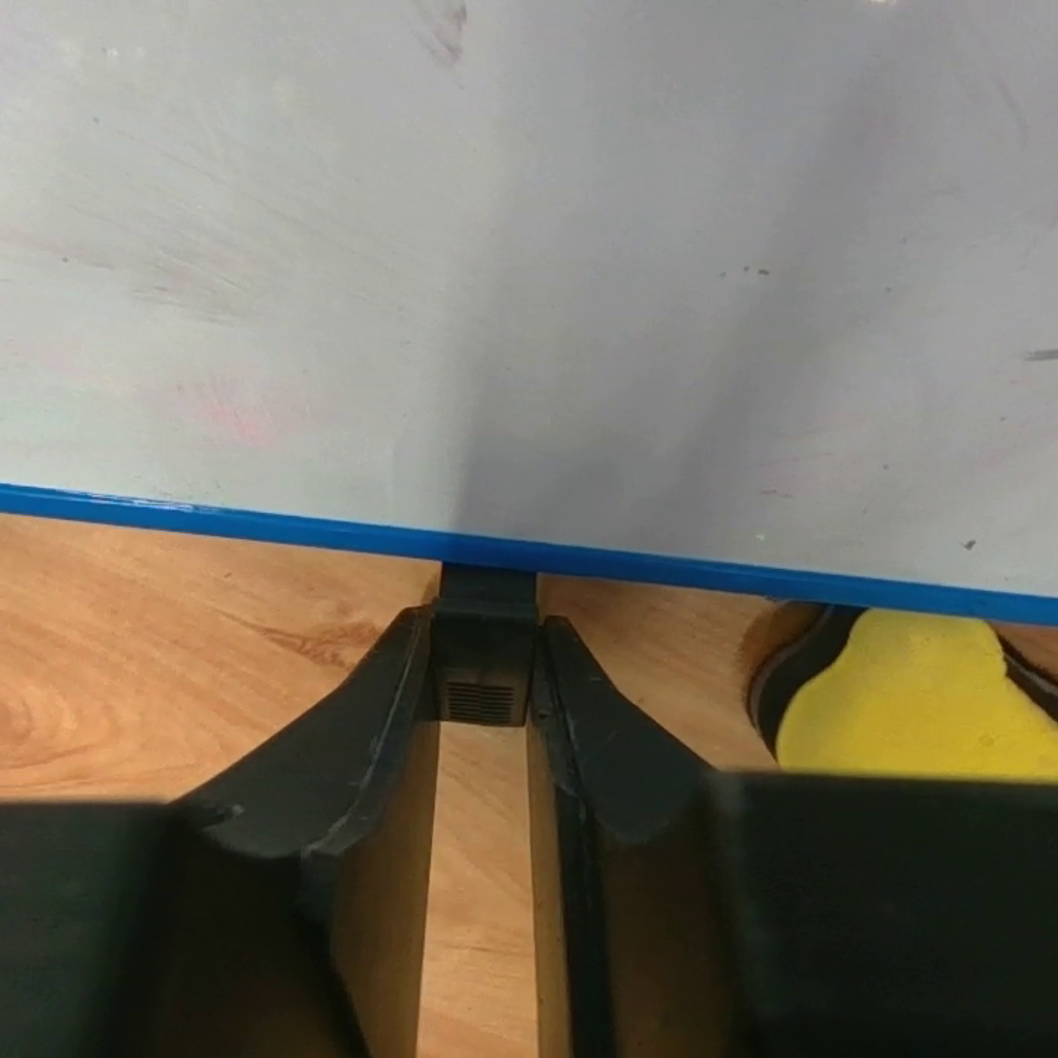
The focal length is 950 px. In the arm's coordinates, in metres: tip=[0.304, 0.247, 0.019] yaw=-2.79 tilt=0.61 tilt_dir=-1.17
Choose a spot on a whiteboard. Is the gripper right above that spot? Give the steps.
Whiteboard: at (847, 291)
Spot straight below the gripper: (474, 634)
Error right in the image ≈ 0.050 m
Error up in the image ≈ 0.053 m
Image right, in the arm's axes = (cos(yaw), sin(yaw)) = (cos(-2.79), sin(-2.79)) = (-0.939, -0.344)
Image up, in the arm's axes = (-sin(yaw), cos(yaw)) = (0.344, -0.939)
Move = error right × image right + error up × image up = 0.050 × (-0.939, -0.344) + 0.053 × (0.344, -0.939) = (-0.029, -0.067) m
Target = tip + move = (0.304, 0.247) + (-0.029, -0.067) = (0.275, 0.180) m
Distance to move = √((-0.029)² + (-0.067)²) = 0.073 m
Lined up (within 0.02 m)? 0.073 ≥ 0.02, so no
